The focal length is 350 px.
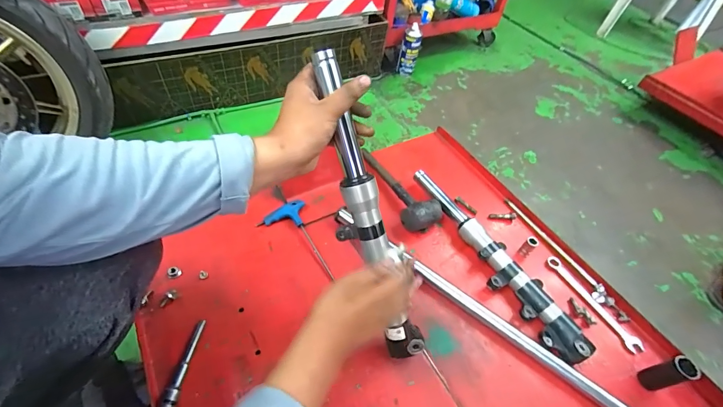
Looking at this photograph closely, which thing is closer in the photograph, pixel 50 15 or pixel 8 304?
pixel 8 304

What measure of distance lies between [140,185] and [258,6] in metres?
0.86

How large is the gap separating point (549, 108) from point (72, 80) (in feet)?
4.78

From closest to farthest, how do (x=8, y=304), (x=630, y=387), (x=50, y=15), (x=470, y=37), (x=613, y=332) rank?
(x=8, y=304) < (x=630, y=387) < (x=613, y=332) < (x=50, y=15) < (x=470, y=37)

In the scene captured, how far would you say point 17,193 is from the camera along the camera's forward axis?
249 mm

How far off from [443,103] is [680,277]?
0.84 metres

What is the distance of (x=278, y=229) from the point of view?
26.36 inches

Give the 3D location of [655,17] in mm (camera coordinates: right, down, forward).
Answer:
(1754, -1107, 2082)

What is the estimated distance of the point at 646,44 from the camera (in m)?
1.89

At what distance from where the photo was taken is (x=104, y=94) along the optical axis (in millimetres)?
784

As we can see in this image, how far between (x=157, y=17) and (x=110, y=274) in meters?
0.81

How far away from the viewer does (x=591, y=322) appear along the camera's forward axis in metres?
0.59

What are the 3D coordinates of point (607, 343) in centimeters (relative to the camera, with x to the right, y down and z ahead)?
(41.6, 23.6, 59.1)

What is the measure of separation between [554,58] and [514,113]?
1.940 feet

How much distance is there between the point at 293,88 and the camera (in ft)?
1.27

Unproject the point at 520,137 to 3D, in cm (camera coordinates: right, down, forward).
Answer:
(54.3, -22.7, 119.3)

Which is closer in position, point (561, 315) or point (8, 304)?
point (8, 304)

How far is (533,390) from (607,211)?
688mm

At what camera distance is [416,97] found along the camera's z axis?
50.52 inches

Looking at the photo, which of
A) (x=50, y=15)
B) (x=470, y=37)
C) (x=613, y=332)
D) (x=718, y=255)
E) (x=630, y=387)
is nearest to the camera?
(x=630, y=387)

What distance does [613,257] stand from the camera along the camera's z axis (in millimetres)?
888

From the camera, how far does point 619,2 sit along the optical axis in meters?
1.80

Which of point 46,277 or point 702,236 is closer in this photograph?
point 46,277
